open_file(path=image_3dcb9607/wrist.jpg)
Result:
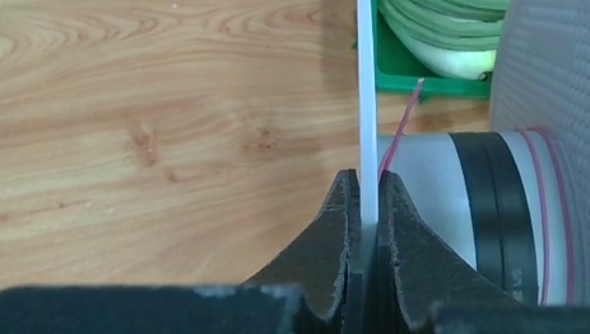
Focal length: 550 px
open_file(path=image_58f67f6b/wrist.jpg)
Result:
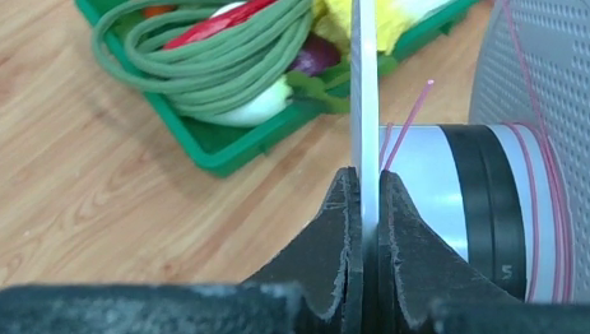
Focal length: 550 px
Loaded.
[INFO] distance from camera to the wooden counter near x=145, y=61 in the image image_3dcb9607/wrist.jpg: 0.448 m
